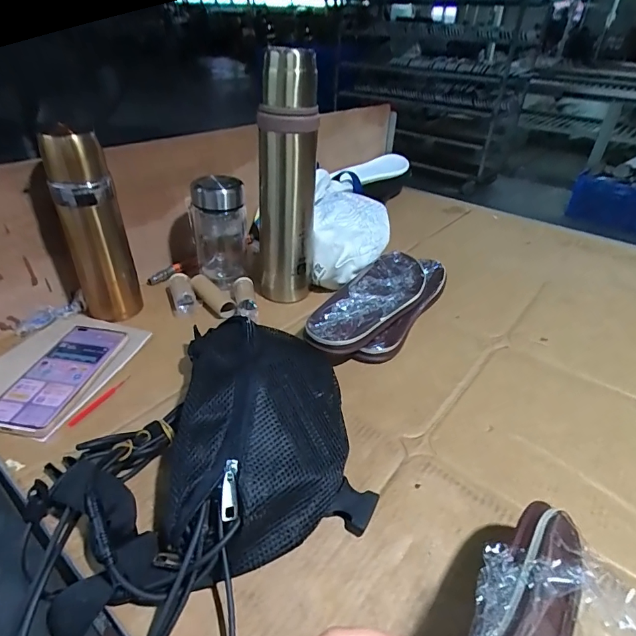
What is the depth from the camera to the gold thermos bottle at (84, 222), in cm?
53.6
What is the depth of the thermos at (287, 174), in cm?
58.8
